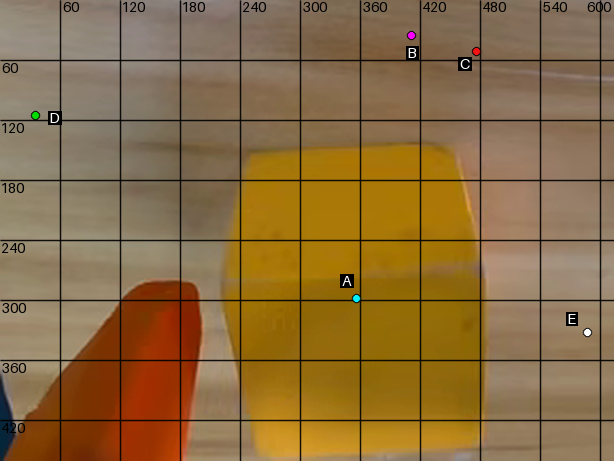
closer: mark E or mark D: mark D
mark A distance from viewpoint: 122 mm
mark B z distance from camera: 142 mm
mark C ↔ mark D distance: 79 mm
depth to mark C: 143 mm
